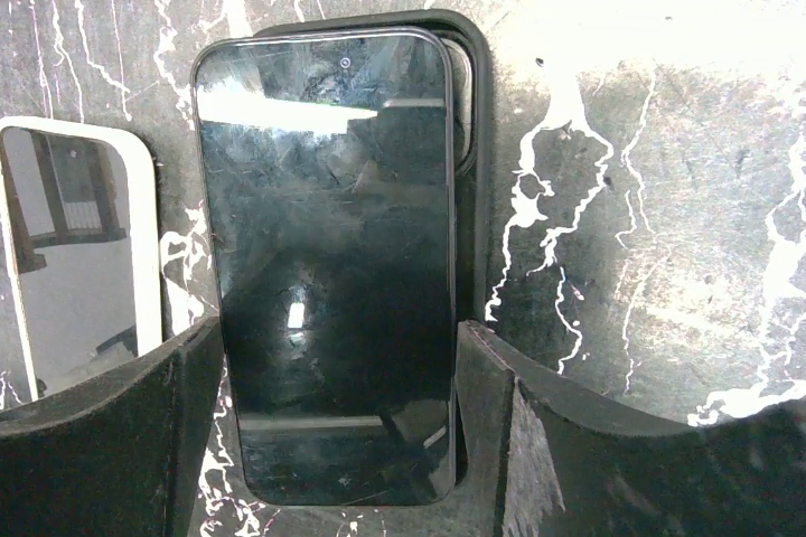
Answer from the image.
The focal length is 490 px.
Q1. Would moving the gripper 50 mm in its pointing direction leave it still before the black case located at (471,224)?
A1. no

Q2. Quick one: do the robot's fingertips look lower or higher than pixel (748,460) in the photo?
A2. higher

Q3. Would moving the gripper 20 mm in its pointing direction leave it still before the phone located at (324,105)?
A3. yes

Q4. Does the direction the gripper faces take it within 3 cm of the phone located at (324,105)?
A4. no

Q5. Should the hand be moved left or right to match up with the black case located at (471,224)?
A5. right

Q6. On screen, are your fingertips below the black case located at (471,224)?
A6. yes

